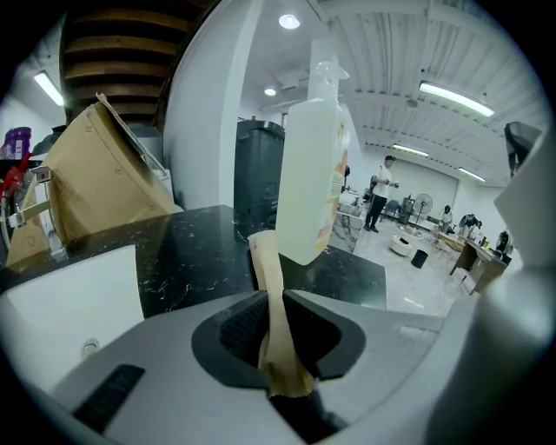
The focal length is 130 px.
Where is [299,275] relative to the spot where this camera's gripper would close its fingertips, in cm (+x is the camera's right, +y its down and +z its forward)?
(2.0, 1.6, 5.8)

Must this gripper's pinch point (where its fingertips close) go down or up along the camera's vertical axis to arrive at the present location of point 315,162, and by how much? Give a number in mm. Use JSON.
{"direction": "up", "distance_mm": 125}

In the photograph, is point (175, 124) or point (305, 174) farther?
point (175, 124)

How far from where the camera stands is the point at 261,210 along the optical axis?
1.05 meters

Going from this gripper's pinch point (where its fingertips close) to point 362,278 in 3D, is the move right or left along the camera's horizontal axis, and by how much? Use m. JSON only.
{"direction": "right", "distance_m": 0.115}

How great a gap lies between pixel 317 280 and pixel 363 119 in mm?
4614

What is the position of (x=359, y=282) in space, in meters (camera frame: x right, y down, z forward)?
(0.112, 0.083, 0.157)

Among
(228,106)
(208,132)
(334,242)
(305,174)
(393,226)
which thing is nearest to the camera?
(305,174)

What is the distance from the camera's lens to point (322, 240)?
0.19 meters

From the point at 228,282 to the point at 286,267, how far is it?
8.1 centimetres

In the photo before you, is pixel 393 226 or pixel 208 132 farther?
pixel 393 226

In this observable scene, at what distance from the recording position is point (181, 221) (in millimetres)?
290

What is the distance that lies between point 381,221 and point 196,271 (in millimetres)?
5292

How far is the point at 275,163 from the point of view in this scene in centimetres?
103.1

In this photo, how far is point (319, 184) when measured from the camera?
0.15m

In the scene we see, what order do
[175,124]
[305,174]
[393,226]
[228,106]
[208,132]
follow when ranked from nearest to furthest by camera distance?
1. [305,174]
2. [228,106]
3. [208,132]
4. [175,124]
5. [393,226]

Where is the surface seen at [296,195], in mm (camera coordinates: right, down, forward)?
(24, -36, 167)

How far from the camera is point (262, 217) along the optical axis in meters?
1.08

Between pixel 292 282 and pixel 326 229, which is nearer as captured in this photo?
pixel 292 282

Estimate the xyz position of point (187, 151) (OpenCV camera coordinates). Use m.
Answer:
(-0.725, -0.574, 0.845)

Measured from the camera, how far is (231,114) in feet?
1.77

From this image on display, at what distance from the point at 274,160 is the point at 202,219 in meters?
0.87

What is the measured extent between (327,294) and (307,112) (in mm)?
220

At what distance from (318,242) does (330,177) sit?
0.291ft

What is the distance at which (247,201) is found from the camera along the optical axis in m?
0.98

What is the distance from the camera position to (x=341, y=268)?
18.3cm

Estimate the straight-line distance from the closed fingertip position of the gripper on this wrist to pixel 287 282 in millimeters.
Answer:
48
